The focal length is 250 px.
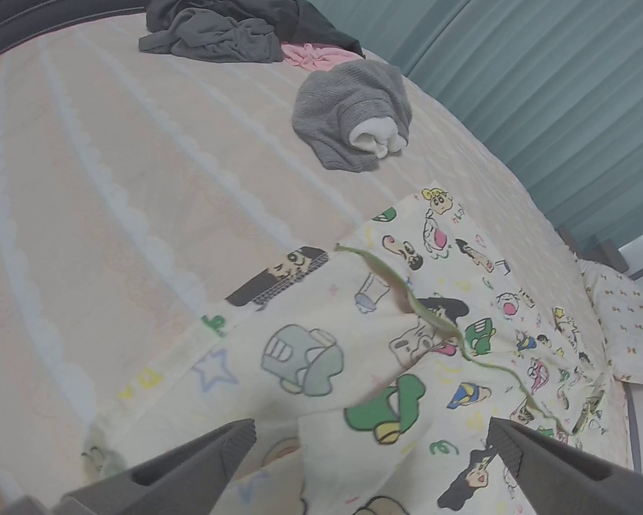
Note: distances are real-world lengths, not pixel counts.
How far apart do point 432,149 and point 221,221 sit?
481mm

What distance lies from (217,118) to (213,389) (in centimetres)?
24.9

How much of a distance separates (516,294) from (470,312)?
6.35 inches

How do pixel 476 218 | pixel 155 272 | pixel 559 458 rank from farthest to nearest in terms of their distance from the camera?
1. pixel 476 218
2. pixel 155 272
3. pixel 559 458

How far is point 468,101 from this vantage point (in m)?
1.12

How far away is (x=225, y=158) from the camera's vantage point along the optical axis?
21.0 centimetres

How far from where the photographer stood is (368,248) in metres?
0.20

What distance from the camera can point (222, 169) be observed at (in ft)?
0.66

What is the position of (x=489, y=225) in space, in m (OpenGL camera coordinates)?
(0.298, 0.068, -0.389)

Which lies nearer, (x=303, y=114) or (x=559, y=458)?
(x=559, y=458)

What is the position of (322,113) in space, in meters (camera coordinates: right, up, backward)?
(-0.004, 0.161, -0.266)

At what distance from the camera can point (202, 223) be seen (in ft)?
0.54

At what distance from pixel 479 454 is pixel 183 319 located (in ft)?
0.67

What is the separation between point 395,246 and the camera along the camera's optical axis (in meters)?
0.22

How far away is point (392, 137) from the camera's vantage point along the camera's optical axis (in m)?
0.31

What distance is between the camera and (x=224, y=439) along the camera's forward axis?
0.223 ft

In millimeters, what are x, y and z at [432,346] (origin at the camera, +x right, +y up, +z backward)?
(84, -67, -169)

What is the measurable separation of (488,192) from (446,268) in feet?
1.43

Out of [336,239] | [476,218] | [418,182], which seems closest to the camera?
[336,239]

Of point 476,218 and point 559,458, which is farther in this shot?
point 476,218

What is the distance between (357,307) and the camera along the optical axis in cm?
16.5

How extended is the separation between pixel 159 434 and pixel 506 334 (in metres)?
0.29

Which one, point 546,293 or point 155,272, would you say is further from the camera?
point 546,293
